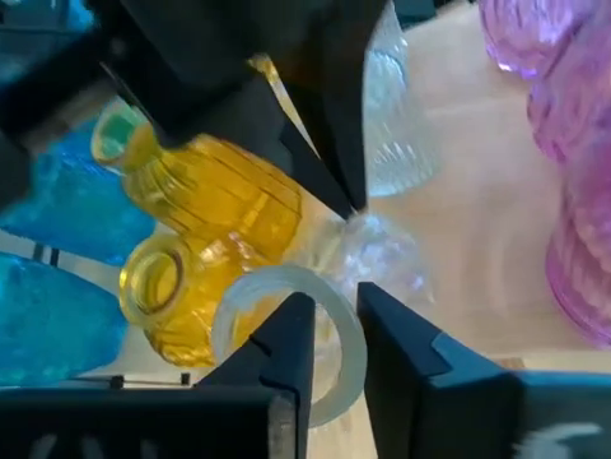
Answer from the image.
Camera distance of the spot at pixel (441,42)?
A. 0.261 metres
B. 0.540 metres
A. 0.261 metres
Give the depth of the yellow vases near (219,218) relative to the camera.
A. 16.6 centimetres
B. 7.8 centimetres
A. 16.6 centimetres
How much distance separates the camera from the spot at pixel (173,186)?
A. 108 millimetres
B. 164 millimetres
B. 164 millimetres
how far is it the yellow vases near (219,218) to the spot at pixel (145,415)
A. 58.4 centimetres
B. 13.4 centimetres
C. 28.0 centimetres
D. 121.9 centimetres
B. 13.4 centimetres
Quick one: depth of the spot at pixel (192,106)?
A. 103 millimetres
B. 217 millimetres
A. 103 millimetres
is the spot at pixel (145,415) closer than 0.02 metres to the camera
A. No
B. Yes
A. No
